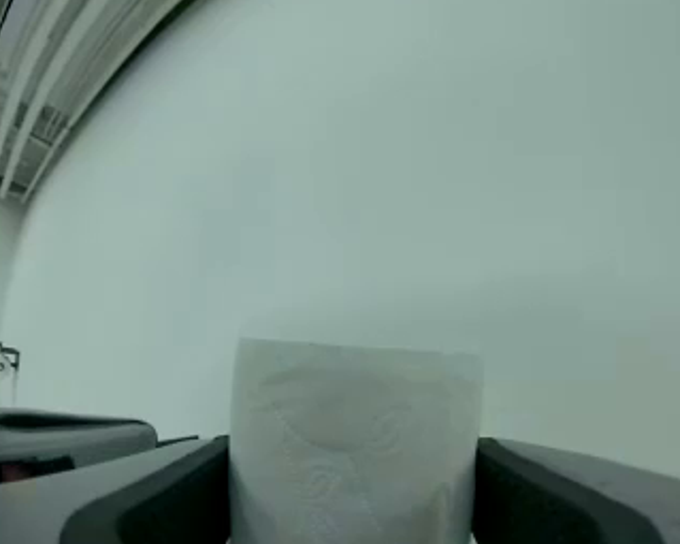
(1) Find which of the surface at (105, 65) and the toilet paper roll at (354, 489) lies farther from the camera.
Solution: Looks like the surface at (105, 65).
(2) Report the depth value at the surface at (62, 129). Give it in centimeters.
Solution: 175.1 centimeters or so.
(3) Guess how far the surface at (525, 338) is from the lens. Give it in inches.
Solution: Approximately 7.7 inches.
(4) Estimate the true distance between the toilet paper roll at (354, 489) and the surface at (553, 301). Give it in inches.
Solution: Best guess: 7.1 inches.
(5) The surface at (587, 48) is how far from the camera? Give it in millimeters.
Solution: Maybe 209 millimeters.
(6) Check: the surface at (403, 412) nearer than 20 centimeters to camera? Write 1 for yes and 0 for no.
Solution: 1
